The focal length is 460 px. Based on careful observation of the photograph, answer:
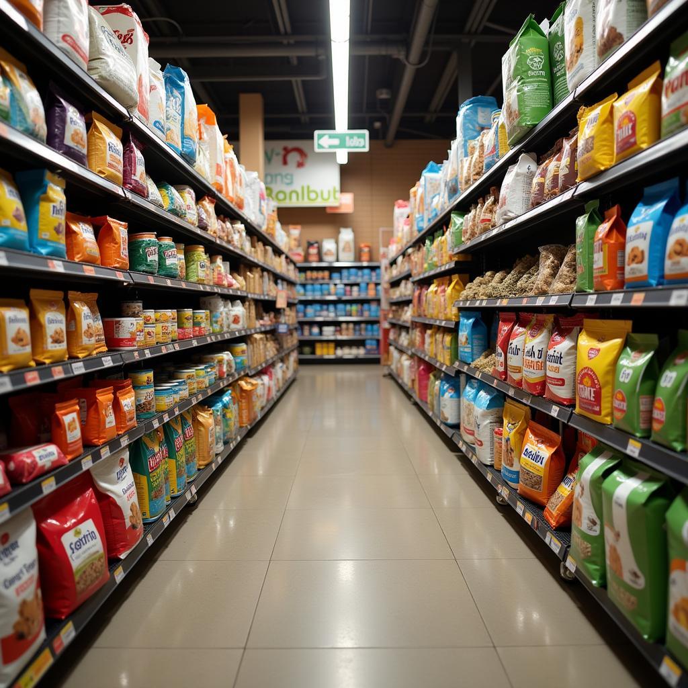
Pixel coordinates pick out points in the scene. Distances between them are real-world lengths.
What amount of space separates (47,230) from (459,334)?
8.94ft

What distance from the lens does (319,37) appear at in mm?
6762

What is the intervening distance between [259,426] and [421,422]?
1.72 m

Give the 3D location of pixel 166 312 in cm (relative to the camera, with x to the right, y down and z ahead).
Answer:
(-97, -17, 254)

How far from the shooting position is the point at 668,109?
1321 millimetres

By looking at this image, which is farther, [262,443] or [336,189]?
[336,189]

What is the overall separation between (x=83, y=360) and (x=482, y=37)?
7350 millimetres

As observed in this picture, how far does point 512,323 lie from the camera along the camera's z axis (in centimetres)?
261

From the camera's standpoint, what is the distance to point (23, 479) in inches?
52.2

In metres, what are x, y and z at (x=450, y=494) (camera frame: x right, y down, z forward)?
(0.67, 0.95, 2.92)

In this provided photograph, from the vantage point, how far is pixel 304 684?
4.64ft

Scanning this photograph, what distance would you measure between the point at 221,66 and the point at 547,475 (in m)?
8.30

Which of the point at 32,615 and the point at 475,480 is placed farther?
the point at 475,480

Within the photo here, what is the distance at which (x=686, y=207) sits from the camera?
1268 mm

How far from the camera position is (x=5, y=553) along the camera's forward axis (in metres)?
1.22

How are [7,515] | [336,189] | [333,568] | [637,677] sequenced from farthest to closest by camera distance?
[336,189] > [333,568] > [637,677] > [7,515]

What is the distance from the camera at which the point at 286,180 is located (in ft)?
32.1

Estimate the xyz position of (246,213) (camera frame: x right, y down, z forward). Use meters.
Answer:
(-0.92, -1.23, 4.37)

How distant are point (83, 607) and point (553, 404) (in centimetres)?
193

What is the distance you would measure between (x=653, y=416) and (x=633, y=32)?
48.7 inches

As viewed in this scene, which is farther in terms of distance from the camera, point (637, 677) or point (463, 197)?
point (463, 197)

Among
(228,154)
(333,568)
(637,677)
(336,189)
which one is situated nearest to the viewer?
(637,677)

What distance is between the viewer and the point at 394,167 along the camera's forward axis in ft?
36.0
